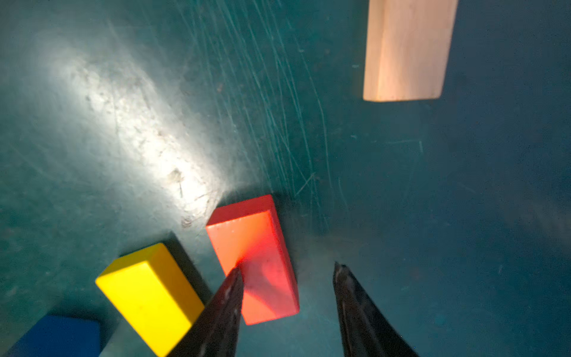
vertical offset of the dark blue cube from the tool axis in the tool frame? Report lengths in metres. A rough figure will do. 0.04 metres down
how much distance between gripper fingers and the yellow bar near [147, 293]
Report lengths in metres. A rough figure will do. 0.07 metres
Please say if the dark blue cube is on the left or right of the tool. Left
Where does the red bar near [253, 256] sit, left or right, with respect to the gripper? Left
